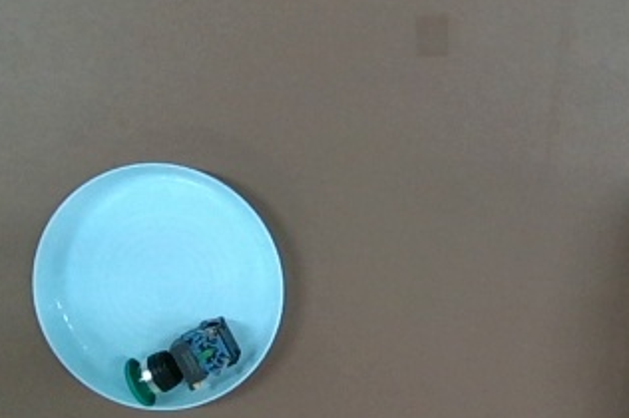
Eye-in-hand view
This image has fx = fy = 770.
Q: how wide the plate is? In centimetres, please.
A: Roughly 18.5 centimeters
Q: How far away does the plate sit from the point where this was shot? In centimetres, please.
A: Roughly 57.6 centimeters
